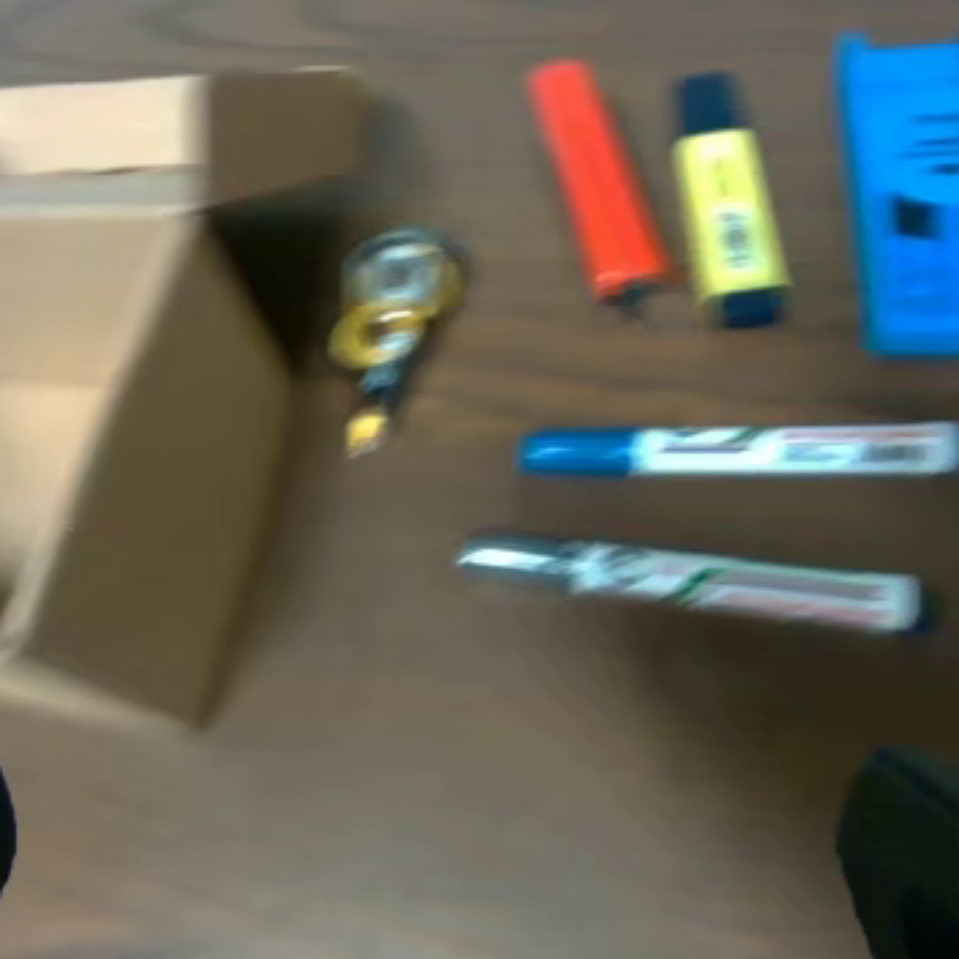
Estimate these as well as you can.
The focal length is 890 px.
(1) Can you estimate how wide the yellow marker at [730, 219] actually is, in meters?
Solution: 0.03 meters
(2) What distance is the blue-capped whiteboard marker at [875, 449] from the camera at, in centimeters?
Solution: 27 centimeters
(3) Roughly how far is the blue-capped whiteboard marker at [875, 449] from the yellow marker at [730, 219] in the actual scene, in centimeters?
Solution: 10 centimeters
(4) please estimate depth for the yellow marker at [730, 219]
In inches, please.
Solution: 12 inches
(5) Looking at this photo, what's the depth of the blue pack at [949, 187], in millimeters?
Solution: 289 millimeters
